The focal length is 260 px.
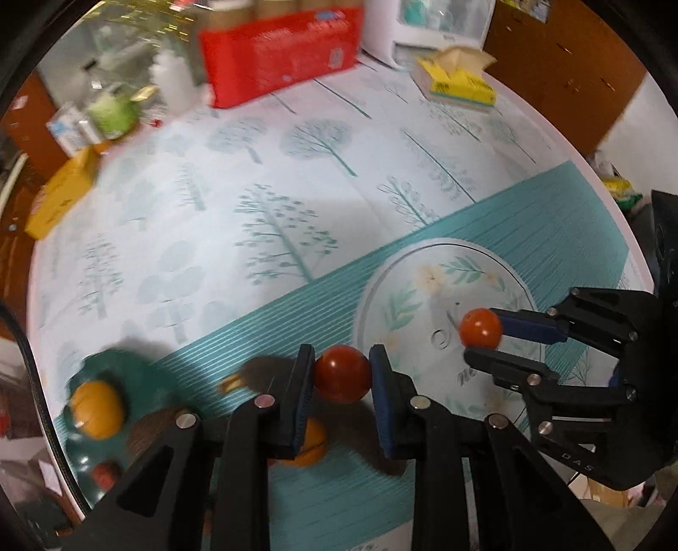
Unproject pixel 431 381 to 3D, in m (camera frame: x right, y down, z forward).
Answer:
(0.076, 0.076, 0.191)

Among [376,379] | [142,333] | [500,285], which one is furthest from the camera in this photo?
[500,285]

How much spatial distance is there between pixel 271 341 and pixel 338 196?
0.152m

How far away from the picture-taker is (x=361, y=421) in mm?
154

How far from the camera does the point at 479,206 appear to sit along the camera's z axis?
10.05 inches

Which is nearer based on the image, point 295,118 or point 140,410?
point 140,410

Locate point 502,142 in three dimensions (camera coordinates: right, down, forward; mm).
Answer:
(264, -232, 308)

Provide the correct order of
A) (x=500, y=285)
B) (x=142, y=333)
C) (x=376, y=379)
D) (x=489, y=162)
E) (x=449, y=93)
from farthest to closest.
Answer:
(x=449, y=93)
(x=489, y=162)
(x=500, y=285)
(x=142, y=333)
(x=376, y=379)

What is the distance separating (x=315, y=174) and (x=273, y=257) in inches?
4.16

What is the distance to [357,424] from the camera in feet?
0.502

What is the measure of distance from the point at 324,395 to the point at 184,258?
0.647 feet

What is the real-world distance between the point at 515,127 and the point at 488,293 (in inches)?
14.87

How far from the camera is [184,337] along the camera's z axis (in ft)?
0.644

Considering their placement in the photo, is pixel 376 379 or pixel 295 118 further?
pixel 295 118

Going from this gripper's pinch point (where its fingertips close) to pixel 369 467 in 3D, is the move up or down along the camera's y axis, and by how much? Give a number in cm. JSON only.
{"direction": "down", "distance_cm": 10.5}

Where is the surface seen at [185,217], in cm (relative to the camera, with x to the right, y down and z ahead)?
(-16.3, -7.5, 23.9)

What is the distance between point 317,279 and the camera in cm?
21.8

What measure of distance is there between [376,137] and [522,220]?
211mm

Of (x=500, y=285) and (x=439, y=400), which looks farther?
(x=500, y=285)

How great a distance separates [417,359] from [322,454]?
104mm

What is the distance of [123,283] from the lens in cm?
21.0

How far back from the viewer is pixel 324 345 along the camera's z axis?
7.87 inches

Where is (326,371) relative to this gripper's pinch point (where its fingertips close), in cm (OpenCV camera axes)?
(-0.4, 0.1, -2.2)

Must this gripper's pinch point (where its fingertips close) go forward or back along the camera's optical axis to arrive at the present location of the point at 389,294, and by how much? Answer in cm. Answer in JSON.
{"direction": "forward", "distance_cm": 8.5}

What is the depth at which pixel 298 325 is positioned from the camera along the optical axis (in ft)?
0.670

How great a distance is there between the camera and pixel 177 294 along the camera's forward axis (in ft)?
0.686

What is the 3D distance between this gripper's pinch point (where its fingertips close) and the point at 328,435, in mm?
70
